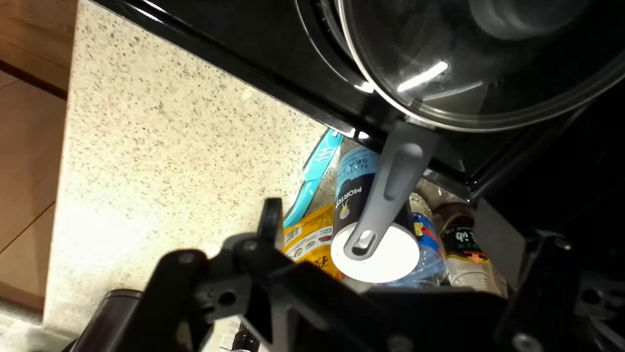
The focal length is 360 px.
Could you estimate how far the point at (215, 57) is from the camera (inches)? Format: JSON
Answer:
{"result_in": 13.2}
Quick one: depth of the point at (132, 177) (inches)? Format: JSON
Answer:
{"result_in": 20.1}
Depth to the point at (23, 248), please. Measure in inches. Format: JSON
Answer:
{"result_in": 35.4}
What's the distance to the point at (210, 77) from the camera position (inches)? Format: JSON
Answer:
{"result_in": 16.0}
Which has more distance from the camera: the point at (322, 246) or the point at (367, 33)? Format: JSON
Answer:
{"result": "point at (322, 246)"}
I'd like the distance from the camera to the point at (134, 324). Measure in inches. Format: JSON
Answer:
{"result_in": 3.2}
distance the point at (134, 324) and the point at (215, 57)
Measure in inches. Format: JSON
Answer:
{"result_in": 11.7}
